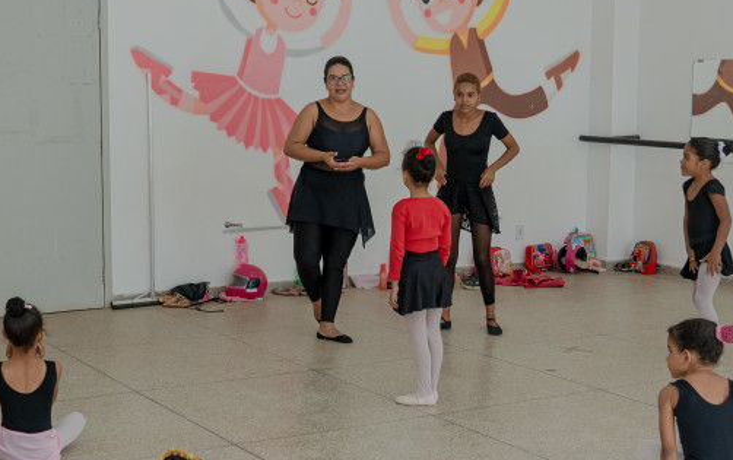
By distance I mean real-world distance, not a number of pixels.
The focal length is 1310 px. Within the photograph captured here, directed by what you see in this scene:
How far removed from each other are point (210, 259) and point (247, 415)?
3.44 metres

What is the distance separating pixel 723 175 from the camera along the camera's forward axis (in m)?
10.3

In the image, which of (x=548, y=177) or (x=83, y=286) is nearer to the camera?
(x=83, y=286)

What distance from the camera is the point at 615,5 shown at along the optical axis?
1087cm

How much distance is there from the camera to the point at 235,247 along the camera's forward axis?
375 inches

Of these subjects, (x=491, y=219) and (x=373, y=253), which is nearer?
(x=491, y=219)

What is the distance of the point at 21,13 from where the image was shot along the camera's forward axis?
8.43m

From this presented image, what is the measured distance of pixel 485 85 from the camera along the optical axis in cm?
1062

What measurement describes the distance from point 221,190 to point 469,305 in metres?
1.96

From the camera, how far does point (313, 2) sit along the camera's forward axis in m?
9.63

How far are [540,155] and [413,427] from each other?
5.41 meters

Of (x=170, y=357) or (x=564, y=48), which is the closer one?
(x=170, y=357)

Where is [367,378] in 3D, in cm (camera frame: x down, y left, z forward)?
(79, 0, 693)

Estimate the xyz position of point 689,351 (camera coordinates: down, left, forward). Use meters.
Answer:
(0.41, -1.07, 4.42)

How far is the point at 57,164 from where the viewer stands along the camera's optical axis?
866cm

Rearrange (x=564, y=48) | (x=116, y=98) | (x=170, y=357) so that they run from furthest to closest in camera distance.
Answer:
(x=564, y=48) → (x=116, y=98) → (x=170, y=357)

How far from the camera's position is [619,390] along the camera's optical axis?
6.73 meters

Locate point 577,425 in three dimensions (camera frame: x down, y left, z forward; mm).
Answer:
(898, -961, 6030)

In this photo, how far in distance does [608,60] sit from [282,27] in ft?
9.67

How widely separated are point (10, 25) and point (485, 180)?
3209 millimetres

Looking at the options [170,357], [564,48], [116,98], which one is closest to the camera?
[170,357]

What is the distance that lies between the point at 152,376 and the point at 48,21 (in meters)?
2.86

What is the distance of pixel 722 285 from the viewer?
10.3 m
